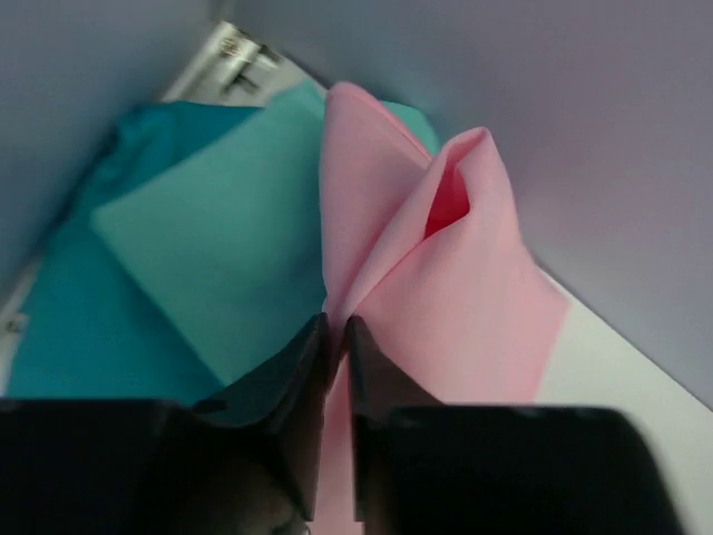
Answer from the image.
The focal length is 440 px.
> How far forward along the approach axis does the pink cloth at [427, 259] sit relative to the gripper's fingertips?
27 millimeters
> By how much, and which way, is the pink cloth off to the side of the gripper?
right: 32 millimeters
